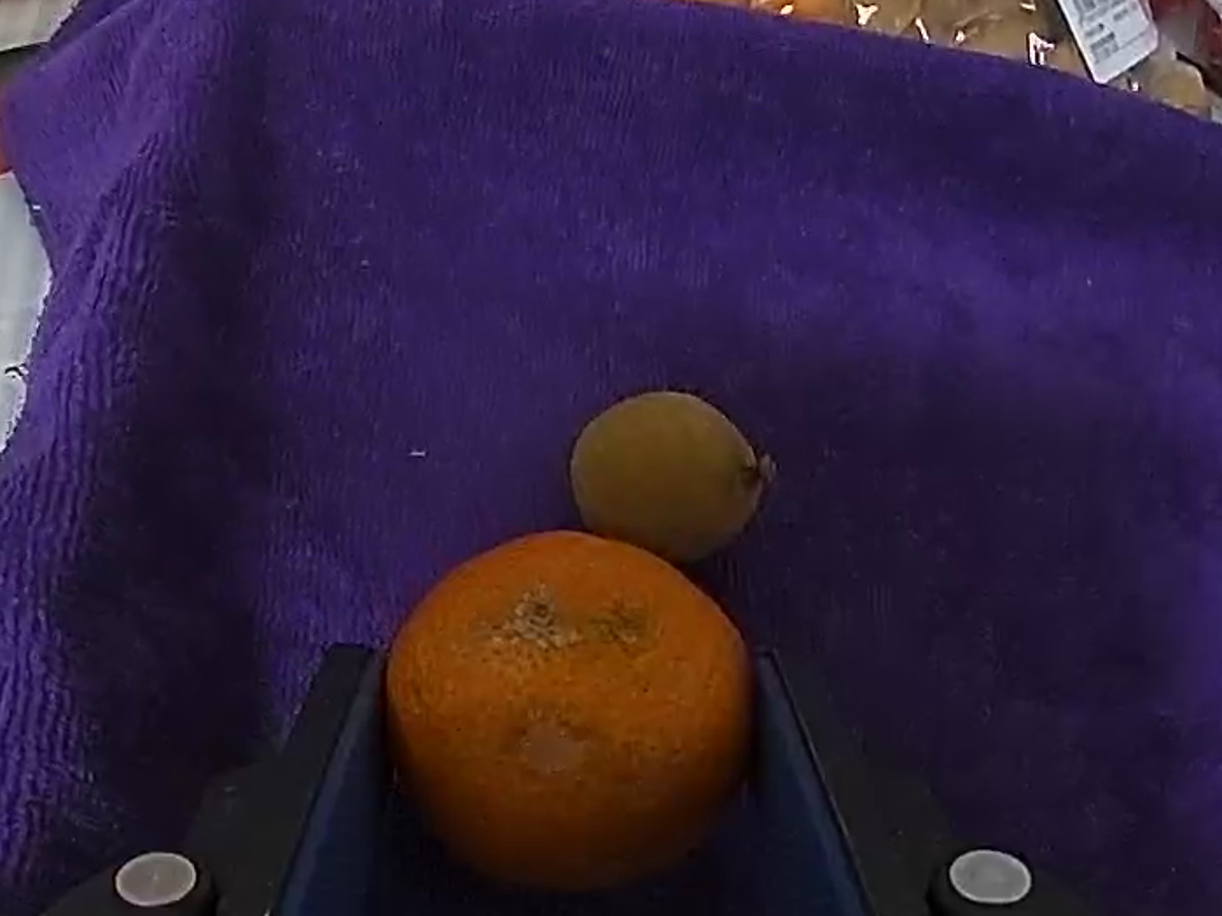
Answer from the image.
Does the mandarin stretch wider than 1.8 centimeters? yes
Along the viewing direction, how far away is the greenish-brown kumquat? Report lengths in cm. 13.7 centimeters
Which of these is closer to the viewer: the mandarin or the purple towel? the mandarin
